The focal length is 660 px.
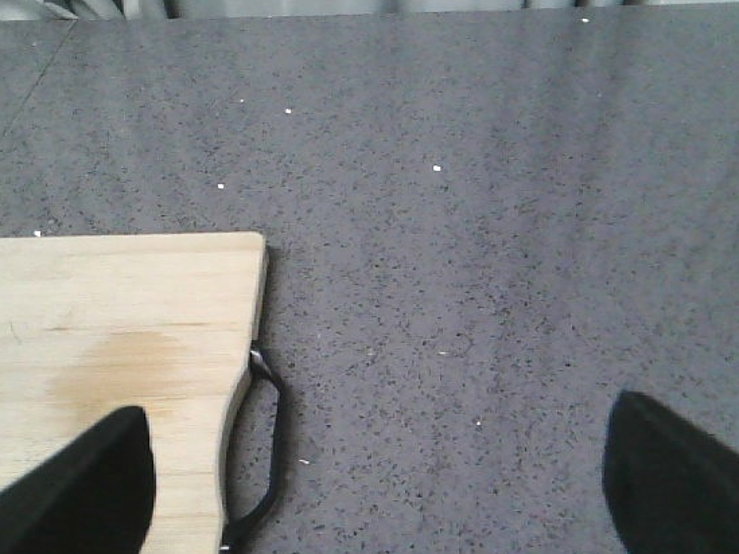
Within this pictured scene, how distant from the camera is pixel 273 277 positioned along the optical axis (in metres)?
0.400

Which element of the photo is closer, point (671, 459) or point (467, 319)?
point (671, 459)

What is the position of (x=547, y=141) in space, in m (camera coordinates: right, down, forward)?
(0.132, -0.100, 0.485)

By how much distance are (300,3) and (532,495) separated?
50.9cm

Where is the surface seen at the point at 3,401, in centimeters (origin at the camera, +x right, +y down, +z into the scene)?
(-17.7, 6.0, 32.6)

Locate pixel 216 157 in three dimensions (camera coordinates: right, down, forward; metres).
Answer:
(-0.112, -0.087, 0.485)

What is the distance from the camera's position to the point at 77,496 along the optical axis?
8.9cm

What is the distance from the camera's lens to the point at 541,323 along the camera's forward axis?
36.9 cm

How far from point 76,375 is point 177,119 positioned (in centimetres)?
25.4

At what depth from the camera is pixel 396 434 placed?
0.325m

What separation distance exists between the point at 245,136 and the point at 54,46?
0.239 meters

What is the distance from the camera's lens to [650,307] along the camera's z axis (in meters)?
0.374

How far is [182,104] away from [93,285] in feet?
0.707

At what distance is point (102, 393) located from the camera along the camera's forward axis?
0.327m

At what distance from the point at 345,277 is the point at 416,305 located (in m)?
0.048

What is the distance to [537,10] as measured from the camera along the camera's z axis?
62.9cm

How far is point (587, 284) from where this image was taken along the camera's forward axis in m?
0.388

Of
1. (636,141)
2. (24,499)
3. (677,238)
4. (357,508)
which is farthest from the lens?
(636,141)

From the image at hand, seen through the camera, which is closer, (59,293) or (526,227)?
(59,293)

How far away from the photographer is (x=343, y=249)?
416 mm

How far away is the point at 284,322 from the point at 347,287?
0.143ft

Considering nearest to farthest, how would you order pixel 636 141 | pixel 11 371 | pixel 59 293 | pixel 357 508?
1. pixel 357 508
2. pixel 11 371
3. pixel 59 293
4. pixel 636 141

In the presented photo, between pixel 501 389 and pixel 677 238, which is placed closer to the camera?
pixel 501 389
